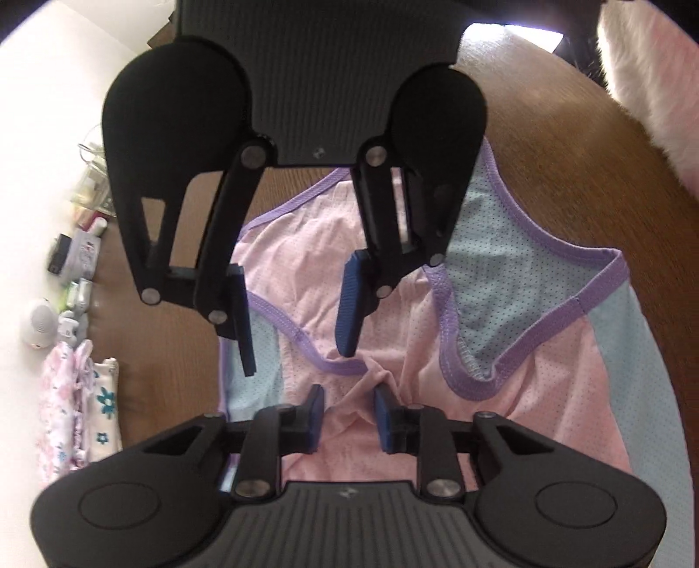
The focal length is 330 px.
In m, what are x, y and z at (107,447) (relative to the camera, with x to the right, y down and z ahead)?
(-0.261, 0.142, 0.259)

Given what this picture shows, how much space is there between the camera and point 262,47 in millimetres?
52

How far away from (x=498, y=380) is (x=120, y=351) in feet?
1.307

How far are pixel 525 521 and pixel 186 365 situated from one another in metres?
0.270

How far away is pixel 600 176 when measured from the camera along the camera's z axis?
13.6cm

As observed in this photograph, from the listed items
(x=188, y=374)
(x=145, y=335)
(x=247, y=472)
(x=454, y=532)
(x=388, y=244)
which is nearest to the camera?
(x=454, y=532)

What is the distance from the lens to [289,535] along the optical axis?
4.3 cm

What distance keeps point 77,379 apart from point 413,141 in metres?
0.372

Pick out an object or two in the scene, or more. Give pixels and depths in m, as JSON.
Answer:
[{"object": "brown wooden desk", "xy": [568, 144], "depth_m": 0.149}]

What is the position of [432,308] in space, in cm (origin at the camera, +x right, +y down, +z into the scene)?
(4.2, -0.4, 16.0)

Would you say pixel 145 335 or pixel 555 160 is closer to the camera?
pixel 555 160

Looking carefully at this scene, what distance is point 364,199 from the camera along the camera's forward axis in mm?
103

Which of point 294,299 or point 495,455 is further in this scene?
point 294,299

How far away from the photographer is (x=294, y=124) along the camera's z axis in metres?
0.074

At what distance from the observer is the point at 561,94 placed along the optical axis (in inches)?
6.13

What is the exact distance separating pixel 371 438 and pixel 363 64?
0.160m

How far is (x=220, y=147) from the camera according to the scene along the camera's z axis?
0.073 meters

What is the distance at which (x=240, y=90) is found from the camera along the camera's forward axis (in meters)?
0.061
